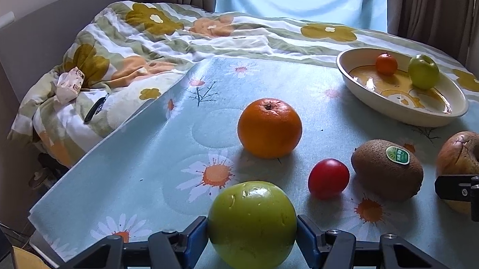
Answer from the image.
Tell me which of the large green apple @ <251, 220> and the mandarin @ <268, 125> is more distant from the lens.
mandarin
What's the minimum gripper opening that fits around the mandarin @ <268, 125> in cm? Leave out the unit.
5.5
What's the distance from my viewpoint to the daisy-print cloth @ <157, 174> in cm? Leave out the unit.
22.0
